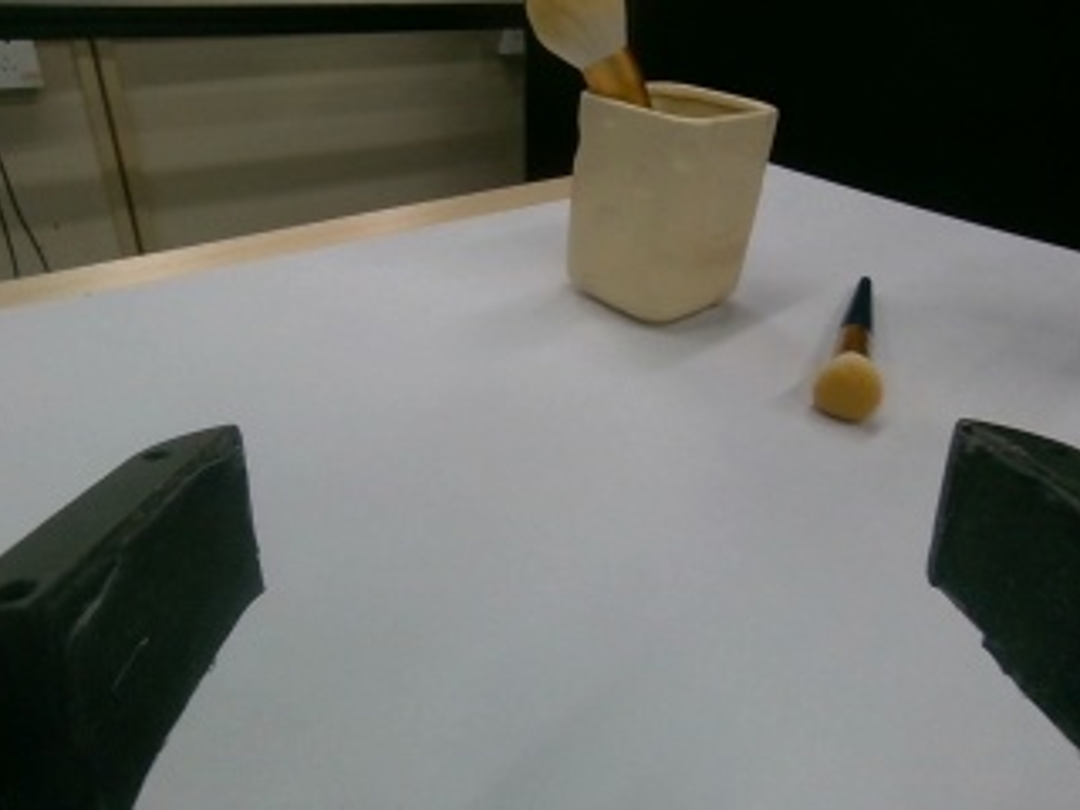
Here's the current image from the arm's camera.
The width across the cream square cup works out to 9.8 cm.
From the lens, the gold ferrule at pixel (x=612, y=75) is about 35.7 cm away.
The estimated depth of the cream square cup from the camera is 34.6 cm.
